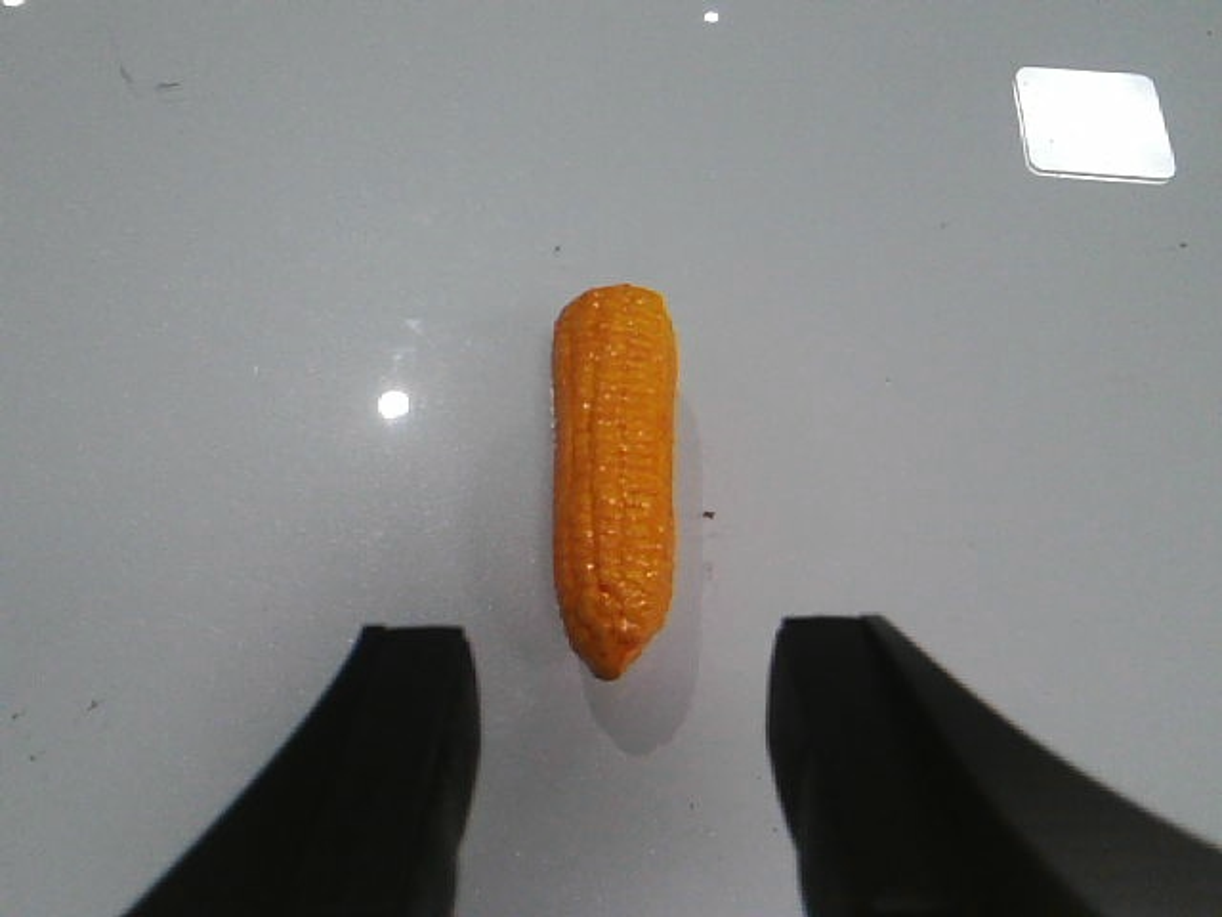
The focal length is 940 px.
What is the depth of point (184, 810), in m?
0.282
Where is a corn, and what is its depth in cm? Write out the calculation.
Pixel: (613, 352)
Edge pixels: (614, 287), (614, 677)
Span in pixels = 677 - 287 = 390 px
Real span ≈ 13.2 cm
Depth = focal length · real span / span in pixels = 940 · 13.2 / 390 = 31.8 cm
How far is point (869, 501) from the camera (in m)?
0.337
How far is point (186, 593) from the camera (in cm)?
31.4
